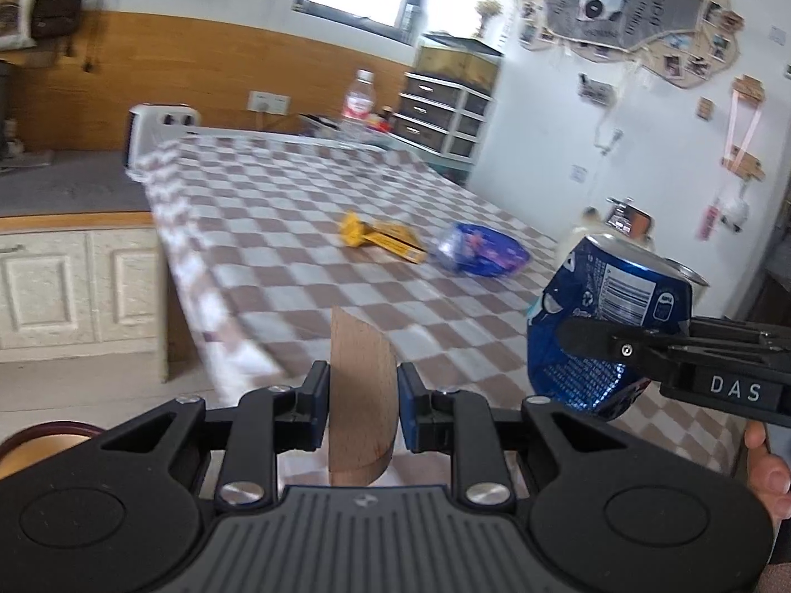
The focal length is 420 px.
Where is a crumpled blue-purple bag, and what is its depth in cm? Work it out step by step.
Pixel: (483, 250)
Endpoints: (477, 275), (486, 227)
Size in the image = √((486 - 477)² + (275 - 227)²) = 49 px
Physical size ≈ 6.2 cm
Depth = focal length × physical size / size in the image = 420 × 6.2 / 49 = 53.1 cm
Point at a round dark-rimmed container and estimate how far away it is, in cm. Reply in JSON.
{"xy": [31, 448], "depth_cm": 36.1}
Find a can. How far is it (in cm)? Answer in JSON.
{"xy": [612, 309], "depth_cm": 17.7}
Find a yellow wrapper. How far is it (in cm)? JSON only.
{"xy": [383, 242], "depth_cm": 48.4}
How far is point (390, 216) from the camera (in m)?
0.638
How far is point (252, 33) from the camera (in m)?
1.417
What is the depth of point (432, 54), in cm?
151.5
